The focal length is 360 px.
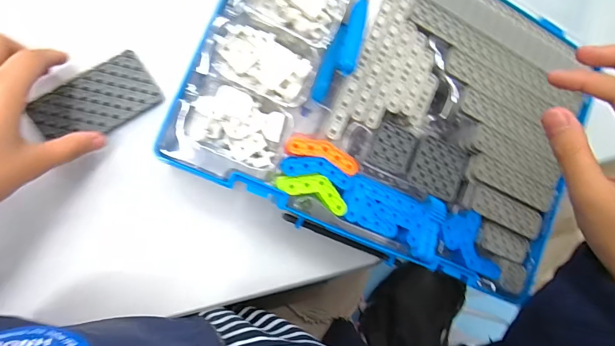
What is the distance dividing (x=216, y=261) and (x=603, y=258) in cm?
30.3

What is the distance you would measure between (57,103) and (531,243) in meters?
0.442

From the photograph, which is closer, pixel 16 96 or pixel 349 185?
pixel 16 96

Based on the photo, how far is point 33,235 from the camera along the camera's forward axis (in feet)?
0.993

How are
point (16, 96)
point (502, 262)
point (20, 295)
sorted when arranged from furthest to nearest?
point (502, 262), point (20, 295), point (16, 96)

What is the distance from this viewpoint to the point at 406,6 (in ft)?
1.050

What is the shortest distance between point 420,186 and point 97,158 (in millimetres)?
287

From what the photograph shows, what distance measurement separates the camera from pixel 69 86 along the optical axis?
0.986 feet

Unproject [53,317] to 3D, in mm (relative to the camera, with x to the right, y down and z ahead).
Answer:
(-213, 121, 301)

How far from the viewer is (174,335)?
0.249 m

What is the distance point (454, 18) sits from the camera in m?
0.331

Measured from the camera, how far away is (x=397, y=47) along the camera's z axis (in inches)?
12.50

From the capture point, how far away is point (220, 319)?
0.300 meters

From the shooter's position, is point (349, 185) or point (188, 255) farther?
point (188, 255)

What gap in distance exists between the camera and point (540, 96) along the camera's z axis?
35.7cm

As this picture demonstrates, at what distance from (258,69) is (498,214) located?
0.835ft

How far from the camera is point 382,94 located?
1.030 ft

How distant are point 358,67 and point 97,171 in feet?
0.797

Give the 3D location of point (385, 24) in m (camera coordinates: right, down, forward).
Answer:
(0.067, -0.128, 0.315)

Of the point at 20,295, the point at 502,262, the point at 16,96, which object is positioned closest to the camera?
the point at 16,96

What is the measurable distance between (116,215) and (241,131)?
14.3 cm

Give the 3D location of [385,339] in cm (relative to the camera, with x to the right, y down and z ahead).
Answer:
(12.1, 25.9, 56.7)
